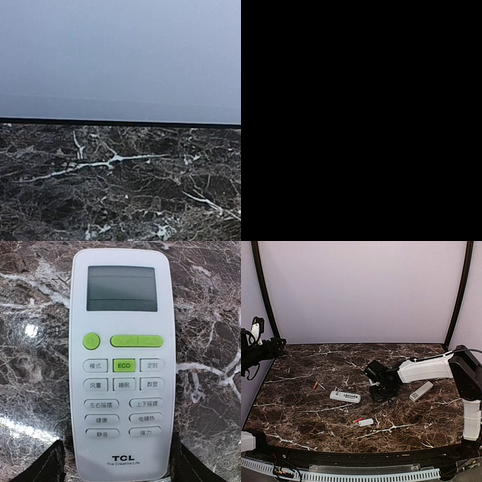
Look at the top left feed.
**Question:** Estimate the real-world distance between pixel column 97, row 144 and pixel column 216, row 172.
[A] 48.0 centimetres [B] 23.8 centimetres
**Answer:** B

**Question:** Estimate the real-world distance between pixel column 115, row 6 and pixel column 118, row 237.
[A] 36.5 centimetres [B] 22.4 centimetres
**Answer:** A

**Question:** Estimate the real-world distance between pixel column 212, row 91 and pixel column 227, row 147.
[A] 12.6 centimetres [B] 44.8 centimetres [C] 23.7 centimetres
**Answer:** A

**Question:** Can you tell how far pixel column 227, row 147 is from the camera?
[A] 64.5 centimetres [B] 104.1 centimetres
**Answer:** A

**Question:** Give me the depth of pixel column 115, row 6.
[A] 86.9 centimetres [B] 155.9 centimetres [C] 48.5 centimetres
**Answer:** C

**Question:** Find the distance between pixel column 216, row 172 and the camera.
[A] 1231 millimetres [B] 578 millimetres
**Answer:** B

